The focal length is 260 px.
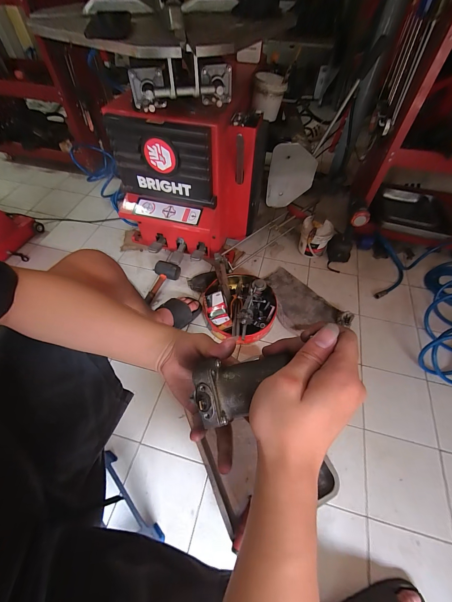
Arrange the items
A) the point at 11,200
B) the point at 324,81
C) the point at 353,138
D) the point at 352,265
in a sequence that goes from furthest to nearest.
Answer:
the point at 324,81
the point at 11,200
the point at 353,138
the point at 352,265

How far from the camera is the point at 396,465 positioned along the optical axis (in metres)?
0.69

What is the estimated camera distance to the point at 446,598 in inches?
21.43

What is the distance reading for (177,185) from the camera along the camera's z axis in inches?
32.90

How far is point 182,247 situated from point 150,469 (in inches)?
30.74

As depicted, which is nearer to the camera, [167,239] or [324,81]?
[167,239]

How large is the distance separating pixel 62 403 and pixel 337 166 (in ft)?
5.04

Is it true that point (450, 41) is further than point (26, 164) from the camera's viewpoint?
No

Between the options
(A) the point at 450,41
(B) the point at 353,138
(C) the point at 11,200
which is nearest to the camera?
(A) the point at 450,41

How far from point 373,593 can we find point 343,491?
0.17 metres

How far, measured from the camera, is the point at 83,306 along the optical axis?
321mm

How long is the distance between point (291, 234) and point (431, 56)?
64.8cm

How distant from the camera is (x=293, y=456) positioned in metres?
0.18

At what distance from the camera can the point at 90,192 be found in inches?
52.34

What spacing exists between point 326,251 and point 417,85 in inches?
21.98

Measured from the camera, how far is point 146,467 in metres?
0.68

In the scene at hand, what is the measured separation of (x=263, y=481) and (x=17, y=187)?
1841mm

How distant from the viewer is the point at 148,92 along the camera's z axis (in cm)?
59.6

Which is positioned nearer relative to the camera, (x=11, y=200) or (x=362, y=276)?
(x=362, y=276)

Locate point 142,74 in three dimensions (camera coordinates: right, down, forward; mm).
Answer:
(-194, -525, 597)

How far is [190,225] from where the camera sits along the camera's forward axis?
2.901 feet

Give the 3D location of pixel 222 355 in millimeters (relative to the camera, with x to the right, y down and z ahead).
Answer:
(-3, 54, 253)

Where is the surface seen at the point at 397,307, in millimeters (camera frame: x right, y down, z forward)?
(648, 24, 973)
